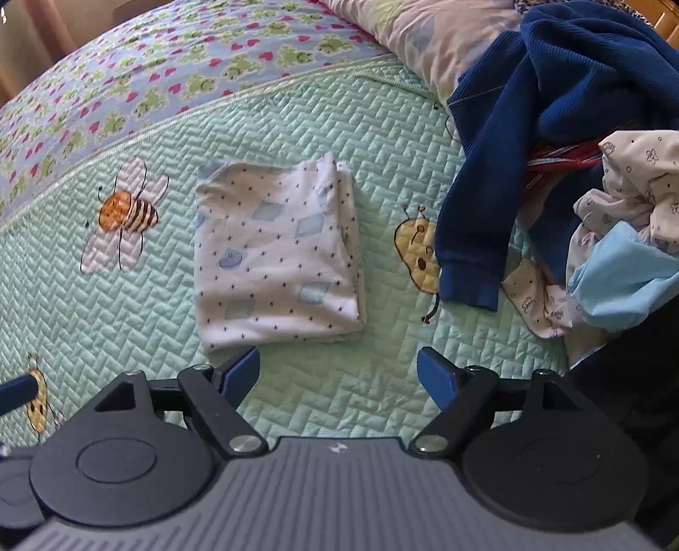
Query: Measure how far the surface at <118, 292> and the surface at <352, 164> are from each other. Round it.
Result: 0.34 m
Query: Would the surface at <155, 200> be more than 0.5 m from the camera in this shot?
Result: nope
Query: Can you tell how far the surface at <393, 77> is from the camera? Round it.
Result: 0.47 m
